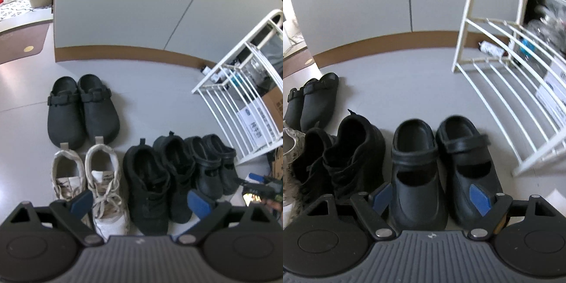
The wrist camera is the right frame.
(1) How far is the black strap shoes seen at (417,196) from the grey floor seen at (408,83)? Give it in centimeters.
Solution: The distance is about 39.3 centimeters.
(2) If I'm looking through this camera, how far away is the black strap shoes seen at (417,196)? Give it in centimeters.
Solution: Roughly 26.8 centimeters from the viewpoint.
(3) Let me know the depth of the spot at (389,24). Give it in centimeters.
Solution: Its depth is about 52.5 centimeters.
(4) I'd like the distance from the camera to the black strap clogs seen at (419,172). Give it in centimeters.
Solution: Maybe 28.3 centimeters.
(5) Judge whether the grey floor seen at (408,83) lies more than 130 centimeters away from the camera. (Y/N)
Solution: N.
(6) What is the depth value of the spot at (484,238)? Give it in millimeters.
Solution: Depth: 53 millimeters.
